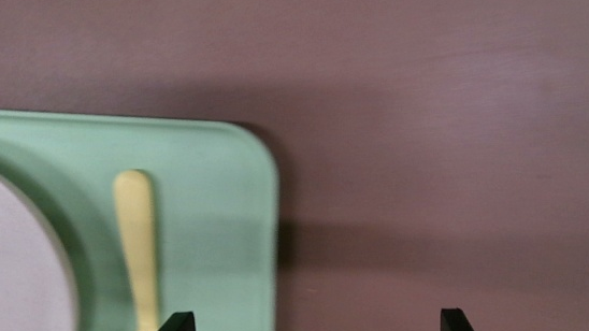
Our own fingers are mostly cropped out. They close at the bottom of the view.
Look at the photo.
does the gripper's pointing line pass within 0.04 m of the tray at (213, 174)
(yes/no)
Answer:
no
Tell me the along-axis distance from the gripper's tips to the tray. Give it in metres.
Answer:
Approx. 0.092 m.
